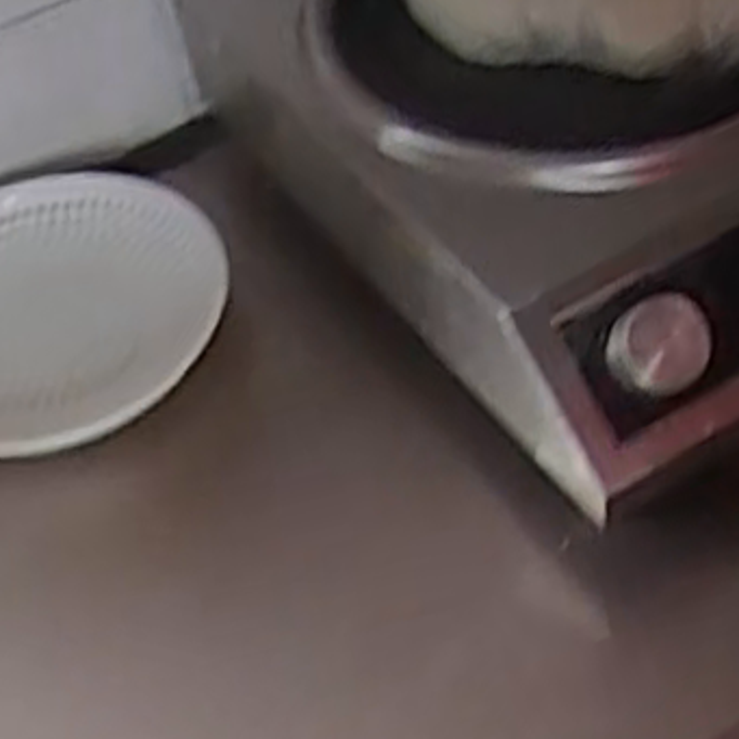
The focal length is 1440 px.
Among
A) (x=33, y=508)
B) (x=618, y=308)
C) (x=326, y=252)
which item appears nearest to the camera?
(x=618, y=308)

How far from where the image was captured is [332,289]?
839mm

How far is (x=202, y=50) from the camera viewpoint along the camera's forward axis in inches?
31.54

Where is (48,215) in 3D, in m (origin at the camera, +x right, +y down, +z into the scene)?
(-0.184, -0.088, 0.846)

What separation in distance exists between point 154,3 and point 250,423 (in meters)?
0.247

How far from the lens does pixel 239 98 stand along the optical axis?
84.7 cm

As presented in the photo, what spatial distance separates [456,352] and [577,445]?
11.2 cm

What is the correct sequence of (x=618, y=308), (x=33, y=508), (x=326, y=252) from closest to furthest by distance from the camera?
(x=618, y=308) < (x=33, y=508) < (x=326, y=252)

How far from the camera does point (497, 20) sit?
74.6 centimetres

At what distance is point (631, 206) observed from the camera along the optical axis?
2.232ft

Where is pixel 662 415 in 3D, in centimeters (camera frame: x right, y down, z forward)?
(12.6, 2.0, 61.9)

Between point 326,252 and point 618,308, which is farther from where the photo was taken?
point 326,252

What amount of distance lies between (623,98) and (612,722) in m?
0.307

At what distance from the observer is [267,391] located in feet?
2.671

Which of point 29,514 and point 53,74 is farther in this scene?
point 53,74

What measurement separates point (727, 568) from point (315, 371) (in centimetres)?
26.9

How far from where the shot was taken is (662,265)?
635 mm

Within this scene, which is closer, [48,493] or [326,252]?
[48,493]

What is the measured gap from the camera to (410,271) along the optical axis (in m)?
0.708

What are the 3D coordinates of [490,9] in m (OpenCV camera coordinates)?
(0.062, -0.183, 0.746)

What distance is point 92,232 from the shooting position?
0.837 meters

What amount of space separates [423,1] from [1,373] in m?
0.291

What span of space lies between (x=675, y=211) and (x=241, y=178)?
10.98 inches
